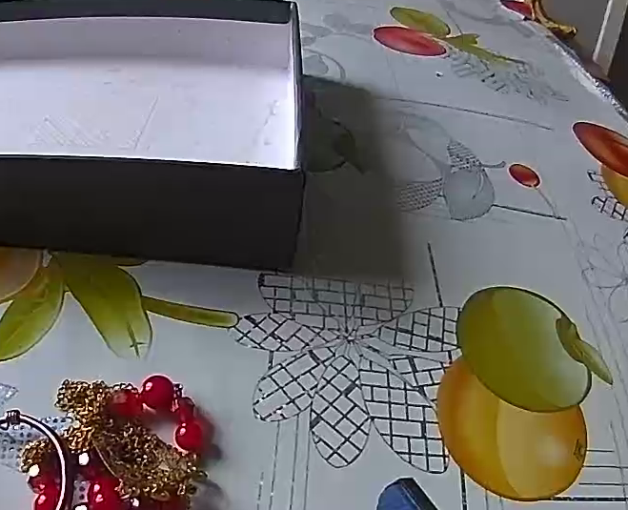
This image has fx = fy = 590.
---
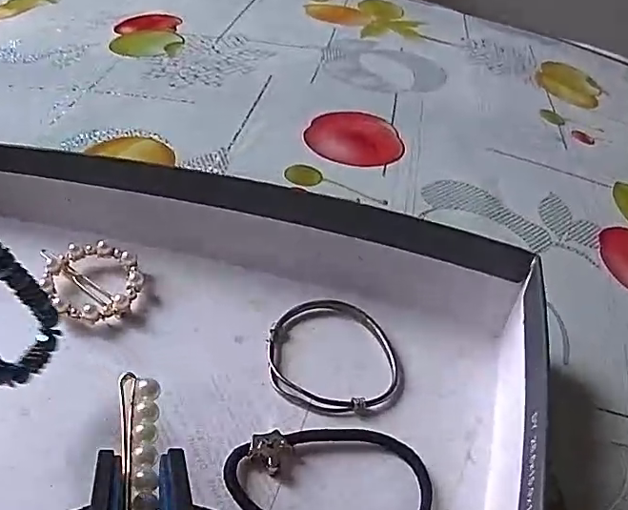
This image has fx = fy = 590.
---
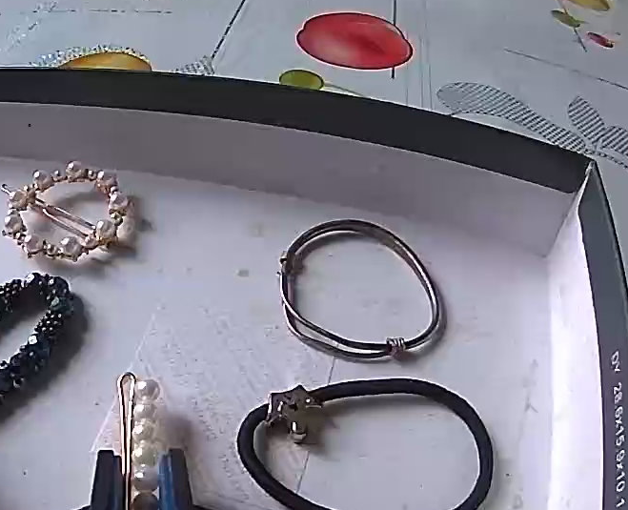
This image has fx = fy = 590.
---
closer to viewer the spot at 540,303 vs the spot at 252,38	The spot at 540,303
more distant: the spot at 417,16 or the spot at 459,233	The spot at 417,16
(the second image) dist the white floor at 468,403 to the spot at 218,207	4.5 inches
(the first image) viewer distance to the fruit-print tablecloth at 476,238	9.3 inches
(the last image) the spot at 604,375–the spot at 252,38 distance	8.3 inches
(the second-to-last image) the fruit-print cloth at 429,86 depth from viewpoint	15.0 inches
